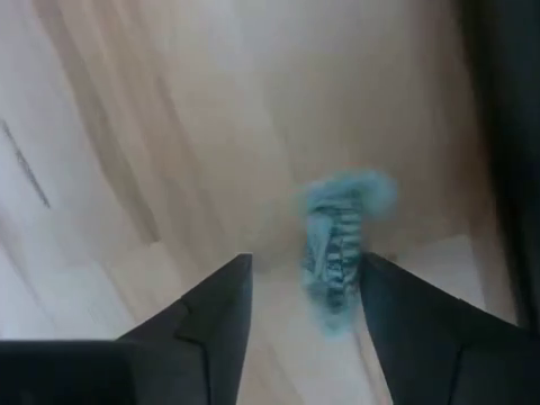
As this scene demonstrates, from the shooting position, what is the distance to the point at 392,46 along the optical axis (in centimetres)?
9.3

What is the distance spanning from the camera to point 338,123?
10.0 cm

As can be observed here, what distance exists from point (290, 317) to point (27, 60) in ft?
0.355

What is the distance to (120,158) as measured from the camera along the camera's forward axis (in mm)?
107

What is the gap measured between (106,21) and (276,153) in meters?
0.057

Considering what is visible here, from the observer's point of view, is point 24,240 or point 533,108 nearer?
point 533,108

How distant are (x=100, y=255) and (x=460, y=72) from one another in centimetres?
11.8

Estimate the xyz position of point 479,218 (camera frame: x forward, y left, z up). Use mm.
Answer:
(104, -60, -5)

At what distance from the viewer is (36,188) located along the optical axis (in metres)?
0.111

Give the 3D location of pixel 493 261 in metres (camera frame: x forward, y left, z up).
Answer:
(0.107, -0.066, -0.018)

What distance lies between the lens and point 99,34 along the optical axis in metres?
0.098

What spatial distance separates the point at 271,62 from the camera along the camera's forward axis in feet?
0.317

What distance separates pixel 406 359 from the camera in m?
0.077

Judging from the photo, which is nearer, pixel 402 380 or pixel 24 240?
pixel 402 380

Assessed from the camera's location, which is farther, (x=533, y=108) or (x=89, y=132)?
(x=89, y=132)

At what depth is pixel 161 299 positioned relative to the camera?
119 mm

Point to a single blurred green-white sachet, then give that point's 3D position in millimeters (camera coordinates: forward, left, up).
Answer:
[339, 253], at (104, -20, -15)

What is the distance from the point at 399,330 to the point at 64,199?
0.101 meters
